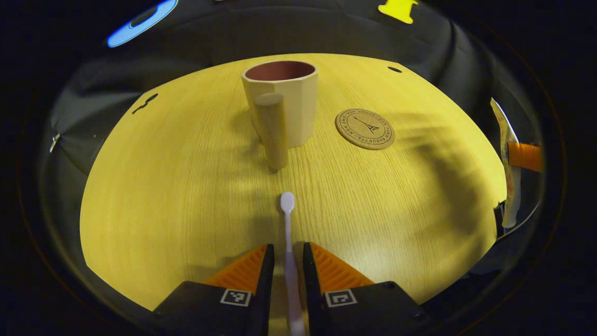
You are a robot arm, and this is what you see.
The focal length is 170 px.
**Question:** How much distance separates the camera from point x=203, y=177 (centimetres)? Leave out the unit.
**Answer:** 18.4

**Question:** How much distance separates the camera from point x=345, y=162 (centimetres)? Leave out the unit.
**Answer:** 19.4

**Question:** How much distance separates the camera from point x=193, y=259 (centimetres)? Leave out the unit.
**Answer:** 12.7

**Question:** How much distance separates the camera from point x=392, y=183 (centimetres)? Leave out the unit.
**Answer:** 17.7

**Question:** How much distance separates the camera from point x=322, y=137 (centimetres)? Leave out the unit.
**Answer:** 21.7

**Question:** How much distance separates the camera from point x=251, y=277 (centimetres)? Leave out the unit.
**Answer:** 8.0

